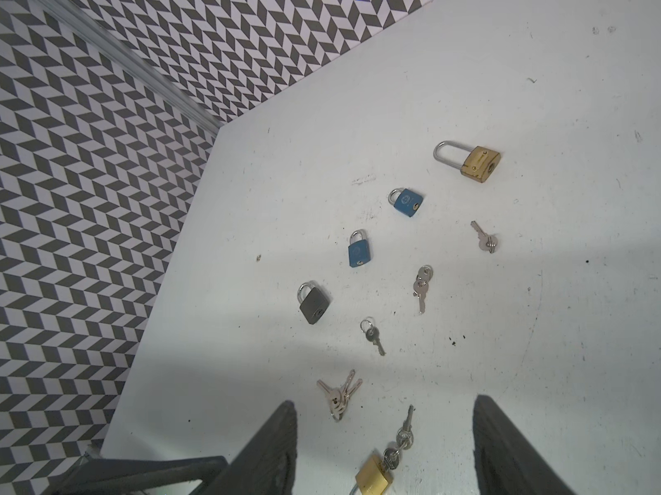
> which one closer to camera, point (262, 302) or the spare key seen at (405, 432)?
the spare key seen at (405, 432)
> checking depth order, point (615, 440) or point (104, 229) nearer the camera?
point (615, 440)
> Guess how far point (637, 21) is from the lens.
21.4 cm
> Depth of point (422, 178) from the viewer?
30.5 cm
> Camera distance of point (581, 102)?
22.0 cm
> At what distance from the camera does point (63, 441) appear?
58.1 cm
